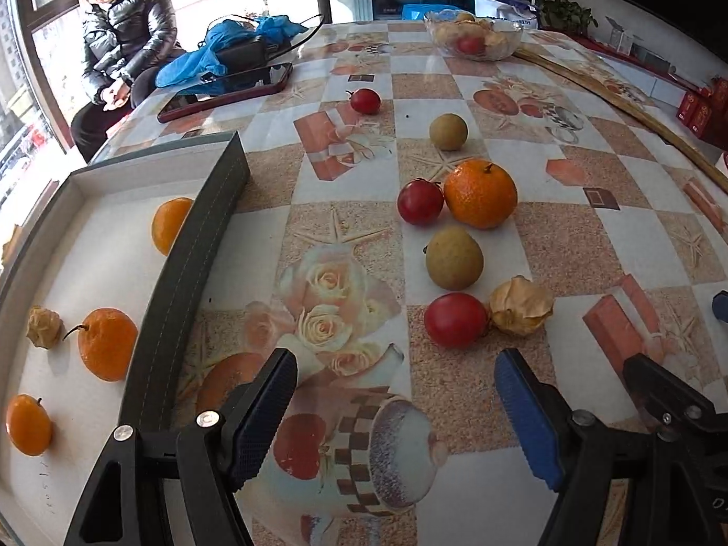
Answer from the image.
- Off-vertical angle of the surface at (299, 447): 88°
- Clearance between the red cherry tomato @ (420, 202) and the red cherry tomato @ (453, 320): 5 centimetres
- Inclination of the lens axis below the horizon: 56°
